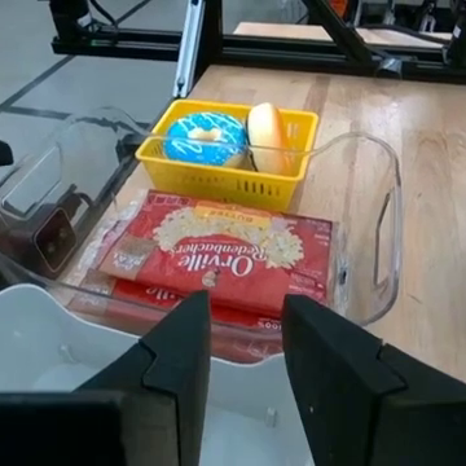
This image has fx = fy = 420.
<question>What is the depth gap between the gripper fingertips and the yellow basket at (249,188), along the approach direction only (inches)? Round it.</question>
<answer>10 inches</answer>
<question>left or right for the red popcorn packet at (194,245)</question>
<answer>left</answer>
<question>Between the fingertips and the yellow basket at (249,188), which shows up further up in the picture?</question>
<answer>the yellow basket at (249,188)</answer>
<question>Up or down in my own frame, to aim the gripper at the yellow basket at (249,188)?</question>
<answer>down</answer>
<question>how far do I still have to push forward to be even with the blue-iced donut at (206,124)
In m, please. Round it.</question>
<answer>0.31 metres</answer>
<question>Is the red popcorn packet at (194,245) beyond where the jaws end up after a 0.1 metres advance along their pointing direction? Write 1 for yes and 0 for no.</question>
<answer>1</answer>
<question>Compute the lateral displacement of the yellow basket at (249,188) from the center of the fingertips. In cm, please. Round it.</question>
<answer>right: 3 centimetres</answer>
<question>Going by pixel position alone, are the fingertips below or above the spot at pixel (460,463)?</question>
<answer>above</answer>
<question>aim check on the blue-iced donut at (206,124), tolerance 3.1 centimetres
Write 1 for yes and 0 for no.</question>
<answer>1</answer>
